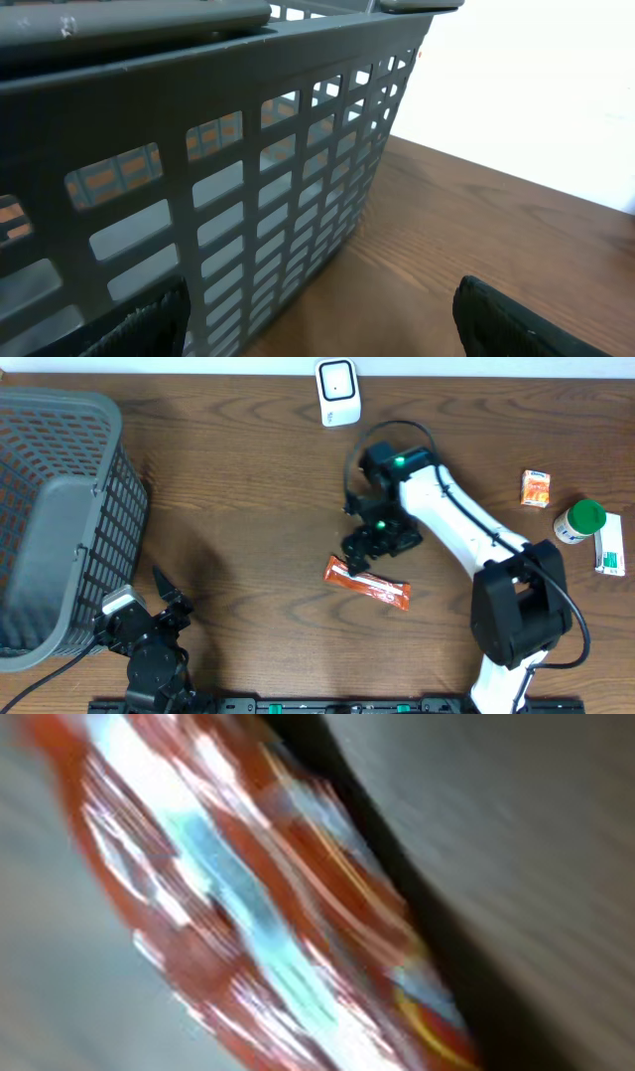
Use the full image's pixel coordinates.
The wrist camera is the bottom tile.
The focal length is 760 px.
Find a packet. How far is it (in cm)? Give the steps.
Location: (293, 1023)
Edge pixels: (218, 1040), (403, 902)
Apparent size = √((403 - 218)² + (1040 - 902)²) = 231 px
Physical size ≈ 4.7 cm
Distance from the camera = focal length · physical size / apparent size = 760 · 4.7 / 231 = 15.5 cm
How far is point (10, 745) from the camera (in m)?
0.163
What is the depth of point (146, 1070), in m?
0.210
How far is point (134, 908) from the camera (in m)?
0.151
